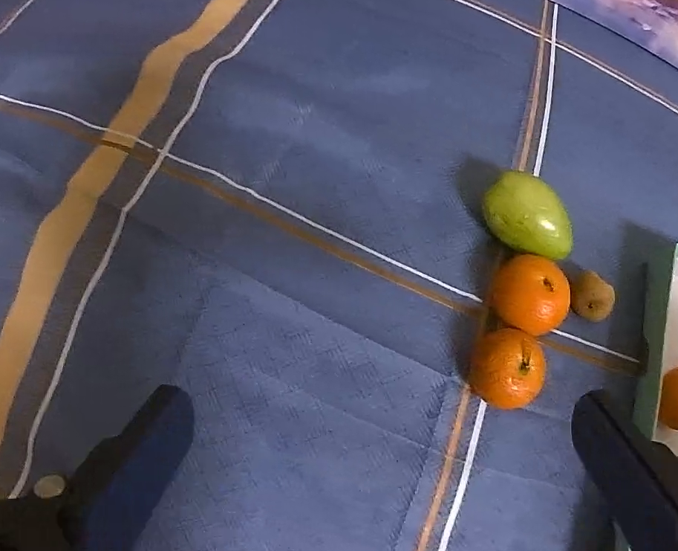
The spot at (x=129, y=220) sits 0.219 m from the camera.
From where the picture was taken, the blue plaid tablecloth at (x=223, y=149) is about 0.236 m away.
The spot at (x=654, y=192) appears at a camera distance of 0.249 m.
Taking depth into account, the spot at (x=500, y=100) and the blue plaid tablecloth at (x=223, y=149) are 0.173 m apart.
